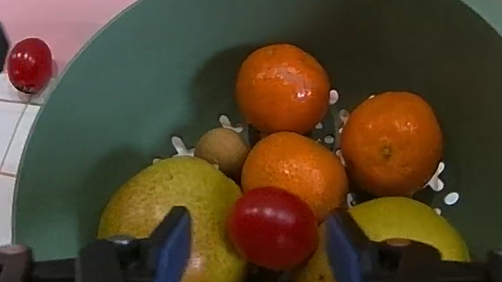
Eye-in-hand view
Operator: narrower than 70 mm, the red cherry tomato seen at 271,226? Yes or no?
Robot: Yes.
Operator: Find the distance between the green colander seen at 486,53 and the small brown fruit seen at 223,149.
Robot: About 125 mm.
